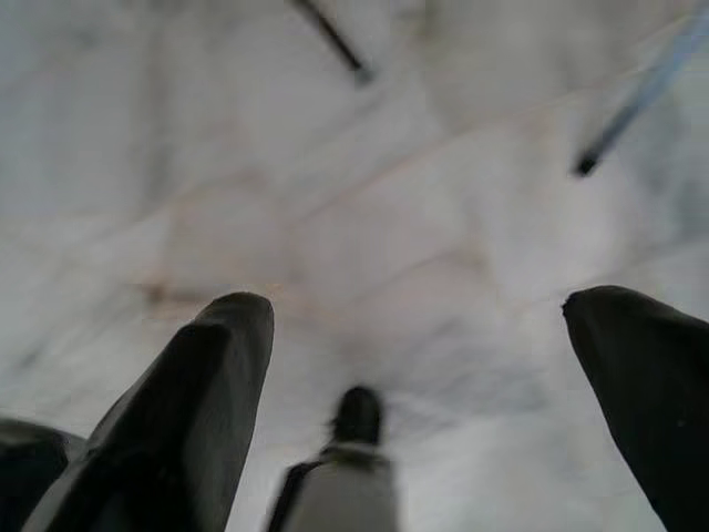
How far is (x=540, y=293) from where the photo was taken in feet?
2.17

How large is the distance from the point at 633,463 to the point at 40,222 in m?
0.94

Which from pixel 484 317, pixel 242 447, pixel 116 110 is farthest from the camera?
pixel 116 110

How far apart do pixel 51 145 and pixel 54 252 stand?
194mm

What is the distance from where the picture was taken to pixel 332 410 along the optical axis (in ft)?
2.19

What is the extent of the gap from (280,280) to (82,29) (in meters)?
0.60

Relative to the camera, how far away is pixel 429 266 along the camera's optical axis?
67.2cm

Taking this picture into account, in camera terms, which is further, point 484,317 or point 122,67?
point 122,67

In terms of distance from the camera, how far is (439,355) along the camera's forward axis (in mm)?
663

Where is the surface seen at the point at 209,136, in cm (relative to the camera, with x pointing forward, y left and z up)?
(77.1, 25.2, 21.3)

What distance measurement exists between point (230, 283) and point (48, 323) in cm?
34.4

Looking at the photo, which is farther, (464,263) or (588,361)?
(464,263)

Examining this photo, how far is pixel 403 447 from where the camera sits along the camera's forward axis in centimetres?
65.7

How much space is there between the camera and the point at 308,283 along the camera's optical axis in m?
0.68

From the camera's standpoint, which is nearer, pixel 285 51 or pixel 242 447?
pixel 242 447

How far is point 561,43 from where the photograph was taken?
28.58 inches

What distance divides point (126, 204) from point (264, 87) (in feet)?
1.04

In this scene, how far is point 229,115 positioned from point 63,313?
1.452 feet

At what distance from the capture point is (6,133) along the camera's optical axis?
0.81 m

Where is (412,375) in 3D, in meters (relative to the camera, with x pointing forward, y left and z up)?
(0.664, -0.085, -0.171)

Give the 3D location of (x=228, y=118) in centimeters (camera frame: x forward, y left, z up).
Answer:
(77.0, 21.9, 24.5)

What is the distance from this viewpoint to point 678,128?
689 millimetres

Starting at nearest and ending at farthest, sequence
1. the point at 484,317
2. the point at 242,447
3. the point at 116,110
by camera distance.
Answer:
the point at 242,447
the point at 484,317
the point at 116,110
